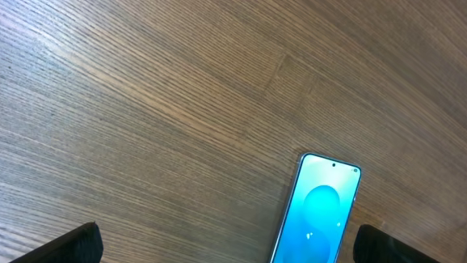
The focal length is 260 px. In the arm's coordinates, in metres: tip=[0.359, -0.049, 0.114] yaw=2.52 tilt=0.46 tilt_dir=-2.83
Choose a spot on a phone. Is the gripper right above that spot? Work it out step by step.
Phone: at (326, 183)
Where the gripper would land: (187, 171)
Gap right in the image ≈ 0.130 m
Gap up in the image ≈ -0.016 m
Image right, in the arm's axes = (cos(yaw), sin(yaw)) = (cos(2.52), sin(2.52)) = (-0.813, 0.582)
Image up, in the arm's axes = (-sin(yaw), cos(yaw)) = (-0.582, -0.813)
Move = gap right × image right + gap up × image up = 0.130 × (-0.813, 0.582) + (-0.016) × (-0.582, -0.813) = (-0.096, 0.089) m
New position = tip + move = (0.359, -0.049) + (-0.096, 0.089) = (0.263, 0.040) m
Length of the move = √((-0.096)² + 0.089²) = 0.131 m
Lined up (within 0.02 m)? 0.131 ≥ 0.02, so no
